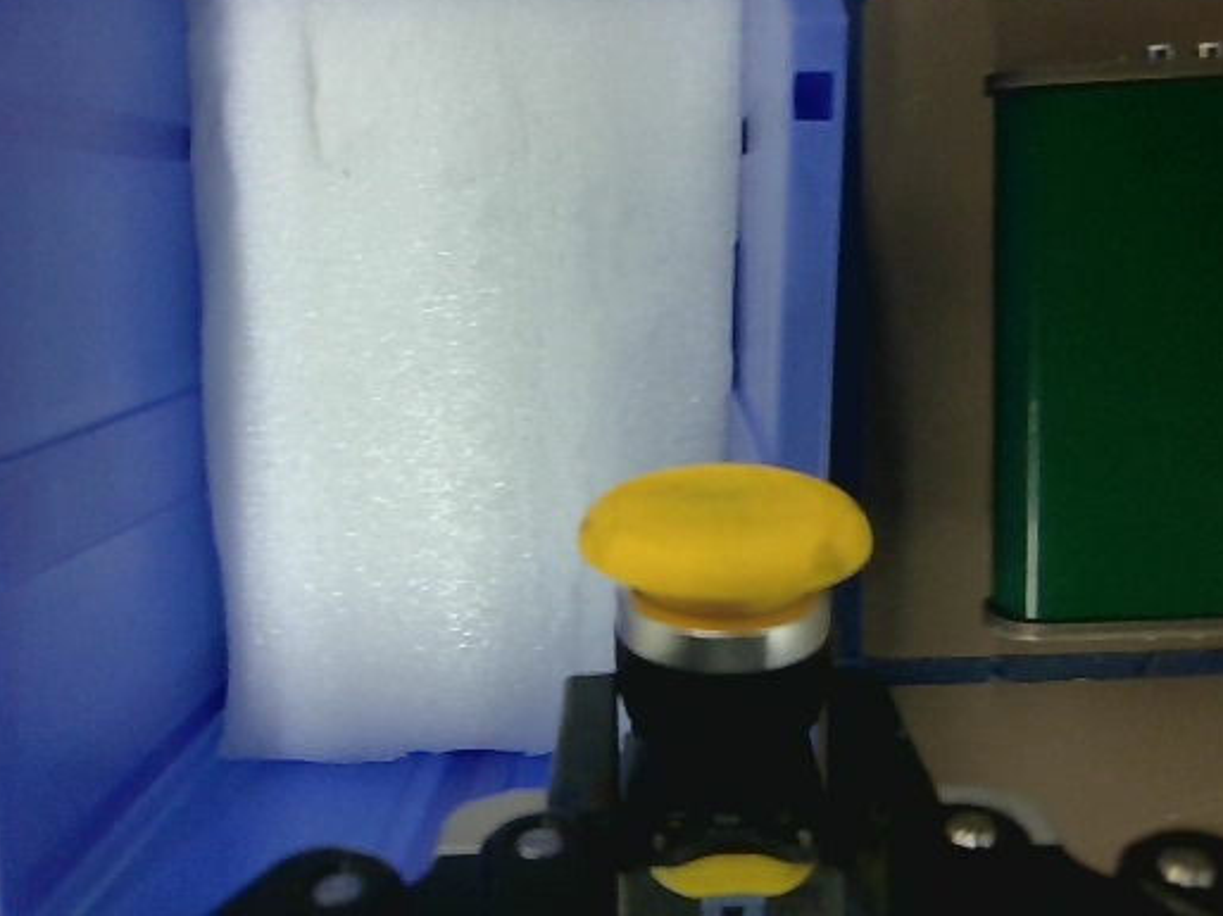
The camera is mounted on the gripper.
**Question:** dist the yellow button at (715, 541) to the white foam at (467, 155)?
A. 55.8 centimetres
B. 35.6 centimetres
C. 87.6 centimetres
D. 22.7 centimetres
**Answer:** D

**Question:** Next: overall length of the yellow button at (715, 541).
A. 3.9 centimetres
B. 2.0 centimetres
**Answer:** A

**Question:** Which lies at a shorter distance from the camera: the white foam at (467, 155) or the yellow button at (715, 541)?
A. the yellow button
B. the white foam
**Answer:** A

